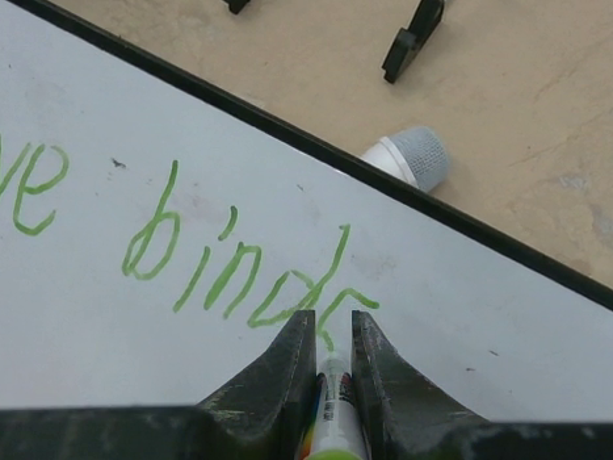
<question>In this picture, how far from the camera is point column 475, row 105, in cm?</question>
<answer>Around 38.2 centimetres.</answer>
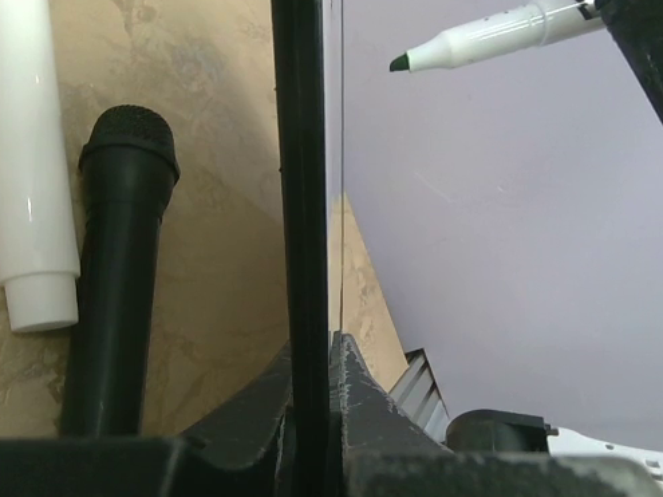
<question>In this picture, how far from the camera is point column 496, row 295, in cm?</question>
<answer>Around 63.3 centimetres.</answer>
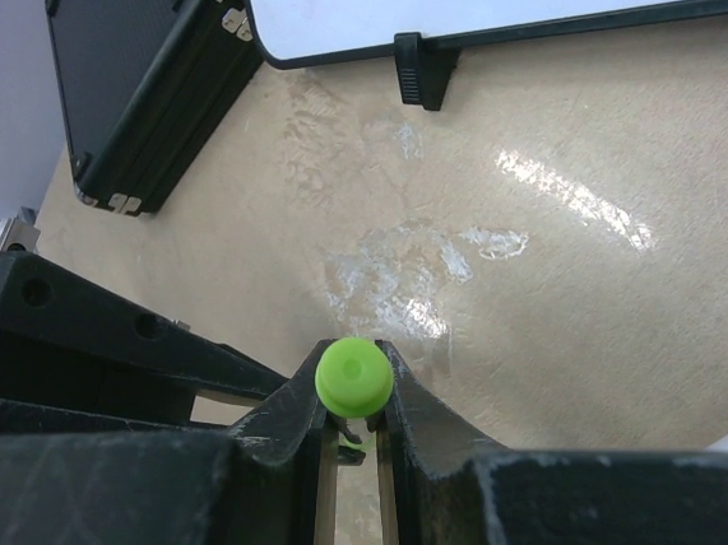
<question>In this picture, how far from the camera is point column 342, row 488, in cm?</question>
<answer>Around 24.8 centimetres.</answer>
